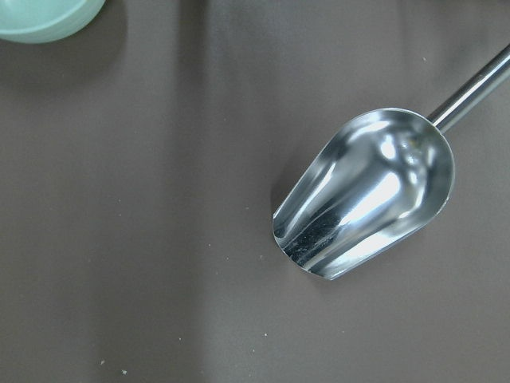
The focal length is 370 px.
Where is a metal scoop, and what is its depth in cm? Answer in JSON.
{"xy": [362, 195], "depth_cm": 29.6}
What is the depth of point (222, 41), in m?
0.318
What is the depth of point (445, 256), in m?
0.319
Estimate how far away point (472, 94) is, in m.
0.276
